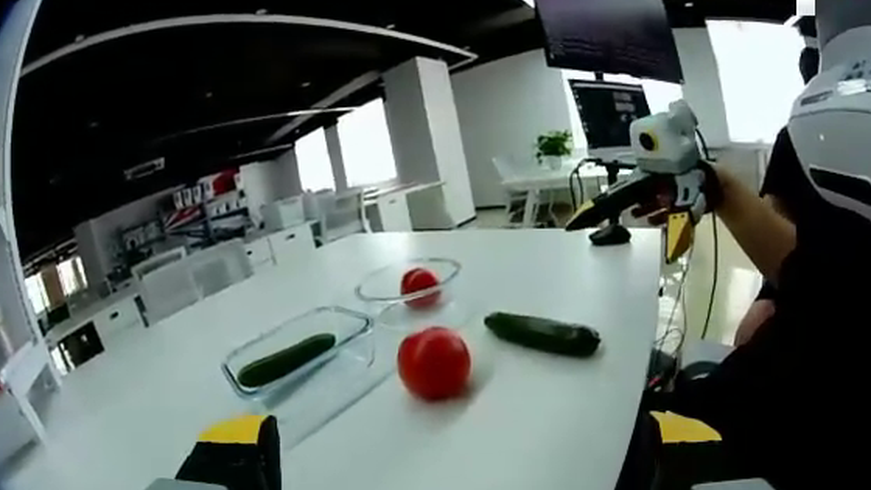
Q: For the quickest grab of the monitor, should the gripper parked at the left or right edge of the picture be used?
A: right
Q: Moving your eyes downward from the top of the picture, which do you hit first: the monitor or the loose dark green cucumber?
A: the monitor
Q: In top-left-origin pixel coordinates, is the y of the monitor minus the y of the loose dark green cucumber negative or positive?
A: negative
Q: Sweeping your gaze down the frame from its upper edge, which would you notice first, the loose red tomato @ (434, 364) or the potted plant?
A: the potted plant
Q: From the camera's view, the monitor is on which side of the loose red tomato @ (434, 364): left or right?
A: right
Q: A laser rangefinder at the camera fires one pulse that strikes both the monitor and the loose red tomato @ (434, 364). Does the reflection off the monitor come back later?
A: yes
